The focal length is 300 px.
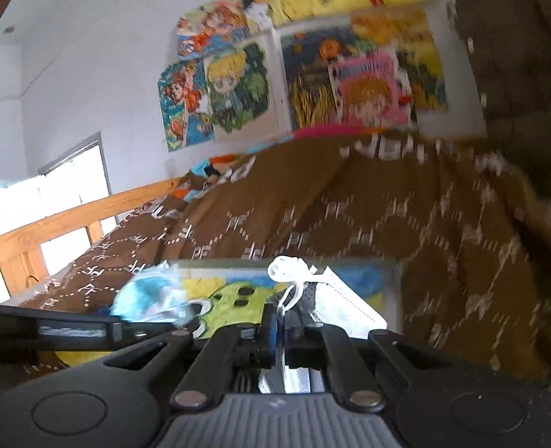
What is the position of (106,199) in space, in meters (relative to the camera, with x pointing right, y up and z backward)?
(-0.455, 0.071, -0.715)

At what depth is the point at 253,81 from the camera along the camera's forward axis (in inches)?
39.76

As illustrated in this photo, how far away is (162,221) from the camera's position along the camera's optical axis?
2.328 feet

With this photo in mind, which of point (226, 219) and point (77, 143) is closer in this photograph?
point (226, 219)

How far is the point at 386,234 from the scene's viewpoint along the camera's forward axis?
0.400 metres

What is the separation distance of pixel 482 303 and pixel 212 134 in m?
1.079

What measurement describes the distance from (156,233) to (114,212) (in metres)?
0.202

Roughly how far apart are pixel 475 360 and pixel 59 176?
2.307 meters

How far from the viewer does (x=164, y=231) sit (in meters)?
0.598

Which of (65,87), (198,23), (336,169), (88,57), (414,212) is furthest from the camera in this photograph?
(65,87)

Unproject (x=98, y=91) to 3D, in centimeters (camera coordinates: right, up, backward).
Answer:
(-97.7, 74.4, -132.6)

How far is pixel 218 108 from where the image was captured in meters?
1.089

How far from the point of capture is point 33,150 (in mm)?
1769

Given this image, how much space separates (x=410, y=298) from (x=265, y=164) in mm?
398

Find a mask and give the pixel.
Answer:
[339,302]

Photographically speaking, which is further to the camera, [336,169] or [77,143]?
[77,143]

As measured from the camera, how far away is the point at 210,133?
1130 millimetres

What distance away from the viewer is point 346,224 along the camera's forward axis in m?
0.441
